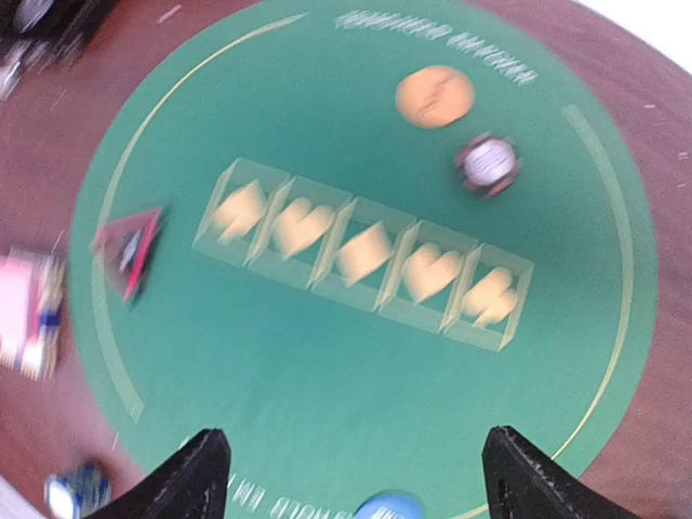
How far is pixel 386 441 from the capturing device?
222 millimetres

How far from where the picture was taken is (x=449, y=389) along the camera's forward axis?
226mm

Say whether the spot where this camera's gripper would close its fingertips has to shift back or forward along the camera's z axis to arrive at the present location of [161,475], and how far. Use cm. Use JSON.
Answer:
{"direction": "back", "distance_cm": 2.7}

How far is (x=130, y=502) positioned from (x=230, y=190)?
216mm

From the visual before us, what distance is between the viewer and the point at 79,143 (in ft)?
0.84

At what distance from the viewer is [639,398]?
22.1cm

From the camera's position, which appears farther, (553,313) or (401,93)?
(401,93)

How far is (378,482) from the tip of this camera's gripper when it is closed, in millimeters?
161

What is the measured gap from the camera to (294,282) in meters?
0.24

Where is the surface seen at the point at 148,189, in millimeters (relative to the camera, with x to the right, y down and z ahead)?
(-153, -51, 246)

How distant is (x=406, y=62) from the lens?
25.5 cm

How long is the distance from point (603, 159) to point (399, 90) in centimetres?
17.7

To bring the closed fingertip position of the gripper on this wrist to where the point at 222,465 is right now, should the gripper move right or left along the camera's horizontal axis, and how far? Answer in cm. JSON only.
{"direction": "left", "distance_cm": 3.7}

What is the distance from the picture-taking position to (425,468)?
8.61 inches

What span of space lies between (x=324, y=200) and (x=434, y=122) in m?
0.10

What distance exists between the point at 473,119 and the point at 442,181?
57 millimetres

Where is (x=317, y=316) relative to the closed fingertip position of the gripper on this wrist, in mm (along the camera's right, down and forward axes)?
(-23, -17, 141)

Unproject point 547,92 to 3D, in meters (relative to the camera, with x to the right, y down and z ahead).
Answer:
(0.162, -0.136, 0.252)

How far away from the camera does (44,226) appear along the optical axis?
0.25 metres

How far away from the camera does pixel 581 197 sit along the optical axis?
0.24m

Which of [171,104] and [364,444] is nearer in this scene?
[364,444]

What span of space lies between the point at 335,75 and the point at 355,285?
0.16m

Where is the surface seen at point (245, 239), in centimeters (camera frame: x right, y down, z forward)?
(-7.1, -1.2, 23.9)

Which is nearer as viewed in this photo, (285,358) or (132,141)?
(285,358)

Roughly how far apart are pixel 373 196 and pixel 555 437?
8.69 inches
